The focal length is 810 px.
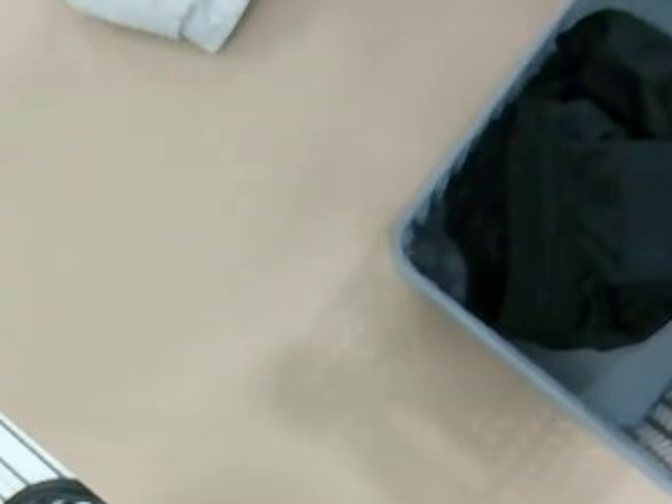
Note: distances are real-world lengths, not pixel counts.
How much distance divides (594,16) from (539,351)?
0.224m

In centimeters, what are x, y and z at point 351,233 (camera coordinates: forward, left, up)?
(54.2, -1.1, 1.3)

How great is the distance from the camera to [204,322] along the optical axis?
54.5 centimetres

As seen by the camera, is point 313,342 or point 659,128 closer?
point 659,128

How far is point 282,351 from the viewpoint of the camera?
0.542 metres

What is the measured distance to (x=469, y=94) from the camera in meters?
0.540

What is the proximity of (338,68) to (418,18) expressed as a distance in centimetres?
6.6

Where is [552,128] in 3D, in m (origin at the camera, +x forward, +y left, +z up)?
(0.410, -0.112, 0.065)

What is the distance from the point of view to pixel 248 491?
53.9 centimetres

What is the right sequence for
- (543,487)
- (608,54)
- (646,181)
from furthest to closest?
(543,487) → (608,54) → (646,181)

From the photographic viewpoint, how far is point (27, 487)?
0.685 metres

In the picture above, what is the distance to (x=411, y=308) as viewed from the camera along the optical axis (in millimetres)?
538

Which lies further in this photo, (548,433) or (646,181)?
(548,433)

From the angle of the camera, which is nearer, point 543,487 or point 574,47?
point 574,47

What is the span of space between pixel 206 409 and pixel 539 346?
0.230 metres

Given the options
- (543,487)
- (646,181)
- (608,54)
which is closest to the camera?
(646,181)

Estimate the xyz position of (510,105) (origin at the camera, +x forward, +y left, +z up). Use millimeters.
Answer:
(443, -97, 82)

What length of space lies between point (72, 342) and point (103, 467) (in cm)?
9.2

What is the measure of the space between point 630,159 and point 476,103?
0.573ft

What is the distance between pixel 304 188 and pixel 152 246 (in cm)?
11.1

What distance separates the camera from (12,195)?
55.6 centimetres

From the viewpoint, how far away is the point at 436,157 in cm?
54.0

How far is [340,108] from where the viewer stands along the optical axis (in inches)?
21.44
